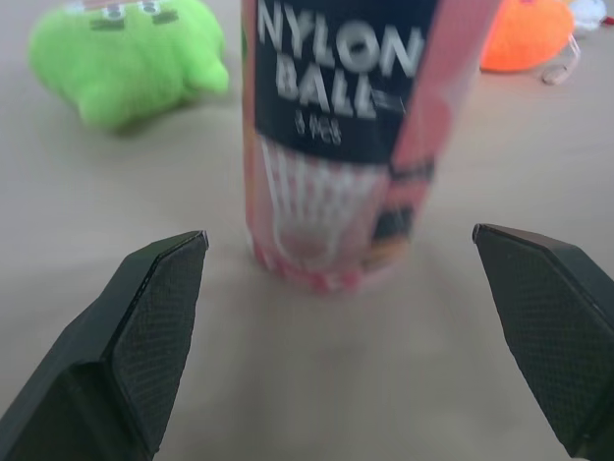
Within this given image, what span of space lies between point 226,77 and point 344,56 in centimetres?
14.8

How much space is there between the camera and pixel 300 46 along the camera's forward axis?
82mm

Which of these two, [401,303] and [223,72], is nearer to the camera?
[401,303]

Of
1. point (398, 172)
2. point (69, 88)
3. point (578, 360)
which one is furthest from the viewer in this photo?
point (69, 88)

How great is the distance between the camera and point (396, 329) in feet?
0.409

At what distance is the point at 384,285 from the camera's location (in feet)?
0.453

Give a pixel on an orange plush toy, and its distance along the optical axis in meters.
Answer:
(529, 30), 0.286 meters

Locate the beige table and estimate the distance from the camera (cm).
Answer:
[308, 386], 10.8 cm

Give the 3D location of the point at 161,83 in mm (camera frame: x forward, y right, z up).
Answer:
(192, -73, 74)

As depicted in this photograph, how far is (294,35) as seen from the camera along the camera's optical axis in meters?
0.081

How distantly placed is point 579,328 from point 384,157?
0.182 ft

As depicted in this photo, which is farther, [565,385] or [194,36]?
[194,36]

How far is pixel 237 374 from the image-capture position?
0.106m

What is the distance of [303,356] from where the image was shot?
0.116 m

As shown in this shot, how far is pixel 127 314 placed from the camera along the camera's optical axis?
0.063 metres

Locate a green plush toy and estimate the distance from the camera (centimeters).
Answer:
[127,57], 18.3 centimeters

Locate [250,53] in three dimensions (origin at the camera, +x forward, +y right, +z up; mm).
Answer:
(92, -14, 42)

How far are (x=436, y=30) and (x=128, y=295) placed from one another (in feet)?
0.255

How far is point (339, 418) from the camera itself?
0.102 meters

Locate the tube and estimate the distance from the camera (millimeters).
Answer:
(348, 140), 94 millimeters

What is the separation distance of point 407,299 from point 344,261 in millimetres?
28
